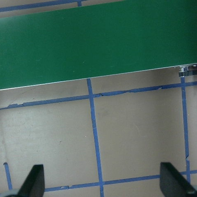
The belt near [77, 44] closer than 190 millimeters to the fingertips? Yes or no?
no

